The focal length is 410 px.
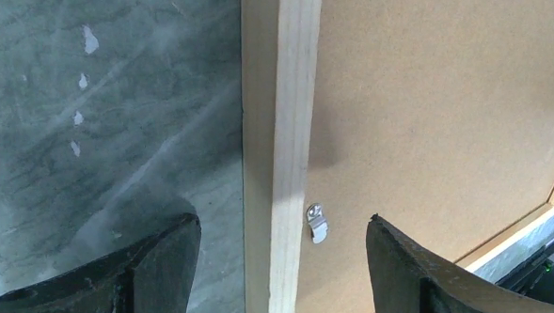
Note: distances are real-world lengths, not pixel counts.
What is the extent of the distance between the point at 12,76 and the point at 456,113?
0.188 metres

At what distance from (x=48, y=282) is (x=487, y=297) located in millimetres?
88

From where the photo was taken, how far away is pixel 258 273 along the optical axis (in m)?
0.170

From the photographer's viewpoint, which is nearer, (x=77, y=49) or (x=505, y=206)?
(x=77, y=49)

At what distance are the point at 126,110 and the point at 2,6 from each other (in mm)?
37

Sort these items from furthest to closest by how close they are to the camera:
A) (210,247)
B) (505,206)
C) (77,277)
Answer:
(505,206) > (210,247) > (77,277)

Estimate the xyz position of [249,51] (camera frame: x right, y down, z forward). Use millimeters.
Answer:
(-8, -32, 128)

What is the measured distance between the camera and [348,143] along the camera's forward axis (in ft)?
0.556

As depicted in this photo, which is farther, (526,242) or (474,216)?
(526,242)

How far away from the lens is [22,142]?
10.8cm

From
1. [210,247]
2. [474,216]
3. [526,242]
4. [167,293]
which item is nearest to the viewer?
[167,293]

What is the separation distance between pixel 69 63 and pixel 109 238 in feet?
0.194

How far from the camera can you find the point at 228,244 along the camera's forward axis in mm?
170

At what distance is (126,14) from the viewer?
10.8 centimetres

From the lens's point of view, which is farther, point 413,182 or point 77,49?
point 413,182

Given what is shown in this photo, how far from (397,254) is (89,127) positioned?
0.298 ft

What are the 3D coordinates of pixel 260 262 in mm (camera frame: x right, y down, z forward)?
(-7, 44, 165)

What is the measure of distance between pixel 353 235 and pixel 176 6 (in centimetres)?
13.8

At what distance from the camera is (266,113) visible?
129 millimetres

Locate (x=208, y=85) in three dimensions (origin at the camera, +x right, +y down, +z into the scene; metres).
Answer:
(-0.022, -0.022, 0.131)

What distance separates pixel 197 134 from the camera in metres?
0.137

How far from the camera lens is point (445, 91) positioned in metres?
0.191

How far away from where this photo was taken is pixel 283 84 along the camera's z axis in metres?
0.121
